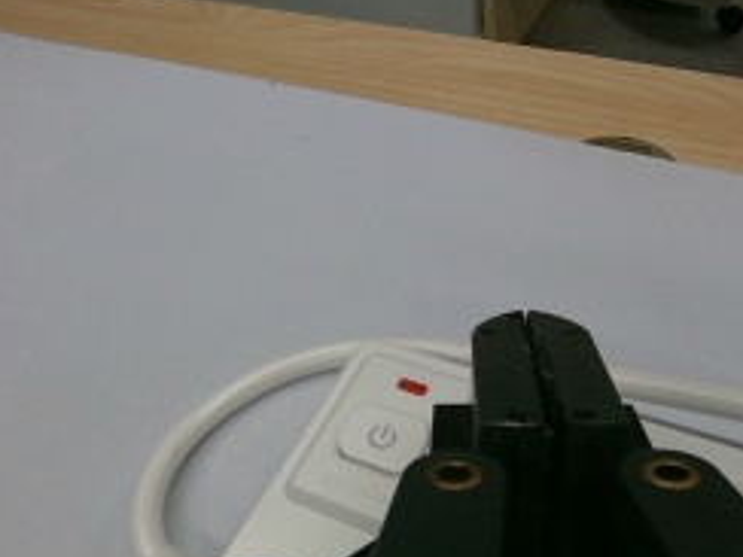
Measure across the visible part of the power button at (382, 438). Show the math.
Actual size ≈ 1.2 cm
Endpoints: (373, 468), (391, 413)
Apparent size = √((391 − 373)² + (468 − 413)²) = 58 px
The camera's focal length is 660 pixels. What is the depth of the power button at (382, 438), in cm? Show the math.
Distance from the camera = focal length × actual size / apparent size = 660 × 1.2 / 58 = 13.7 cm
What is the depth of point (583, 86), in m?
0.30
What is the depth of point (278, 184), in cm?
23.7
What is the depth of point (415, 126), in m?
0.26
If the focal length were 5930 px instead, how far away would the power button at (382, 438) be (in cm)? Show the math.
Distance from the camera = focal length × actual size / apparent size = 5930 × 1.2 / 58 = 122.7 cm
